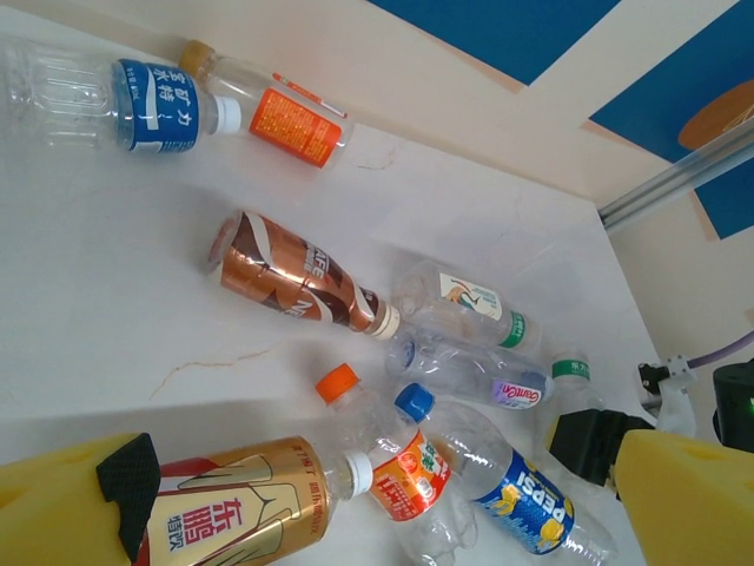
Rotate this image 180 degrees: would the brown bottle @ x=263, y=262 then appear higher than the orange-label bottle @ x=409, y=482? No.
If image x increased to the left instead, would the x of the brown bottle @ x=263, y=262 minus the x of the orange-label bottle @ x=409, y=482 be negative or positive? Positive.
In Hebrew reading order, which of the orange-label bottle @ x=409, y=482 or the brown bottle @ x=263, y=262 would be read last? The brown bottle.
